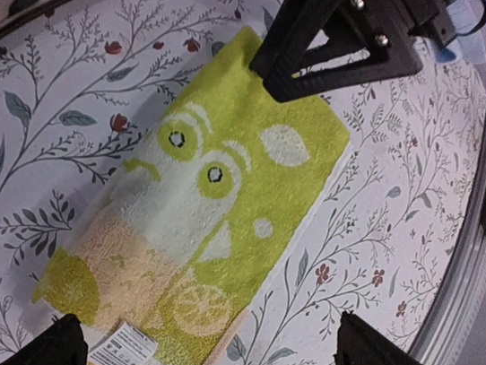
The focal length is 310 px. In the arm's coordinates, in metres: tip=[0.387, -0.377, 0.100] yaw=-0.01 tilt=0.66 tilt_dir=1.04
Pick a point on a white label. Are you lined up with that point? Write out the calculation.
White label: pixel (127, 348)
Where the gripper would land if lowered straight down: (162, 285)
Gap right in the picture: about -0.023 m
Gap up in the picture: about -0.036 m
Picture right, in the arm's axes = (cos(yaw), sin(yaw)) = (cos(-0.01), sin(-0.01)) = (1.000, -0.010)
Picture up, in the arm's axes = (-sin(yaw), cos(yaw)) = (0.010, 1.000)
Move = gap right * picture right + gap up * picture up = -0.023 * (1.000, -0.010) + (-0.036) * (0.010, 1.000) = (-0.023, -0.036) m
Target = tip + move = (0.387, -0.377) + (-0.023, -0.036) = (0.364, -0.413) m
Length of the move = sqrt((-0.023)^2 + (-0.036)^2) = 0.043 m
Lined up (within 0.02 m)? 0.043 >= 0.02, so no
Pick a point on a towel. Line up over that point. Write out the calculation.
Towel: pixel (199, 215)
Where the gripper would land if lowered straight down: (162, 285)
Gap right in the picture: about 0.023 m
Gap up in the picture: about 0.040 m
Picture right, in the arm's axes = (cos(yaw), sin(yaw)) = (cos(-0.01), sin(-0.01)) = (1.000, -0.010)
Picture up, in the arm's axes = (-sin(yaw), cos(yaw)) = (0.010, 1.000)
Move = gap right * picture right + gap up * picture up = 0.023 * (1.000, -0.010) + 0.040 * (0.010, 1.000) = (0.023, 0.040) m
Target = tip + move = (0.387, -0.377) + (0.023, 0.040) = (0.410, -0.337) m
Length of the move = sqrt(0.023^2 + 0.040^2) = 0.046 m
Lined up to begin with (within 0.02 m)? 0.046 >= 0.02, so no
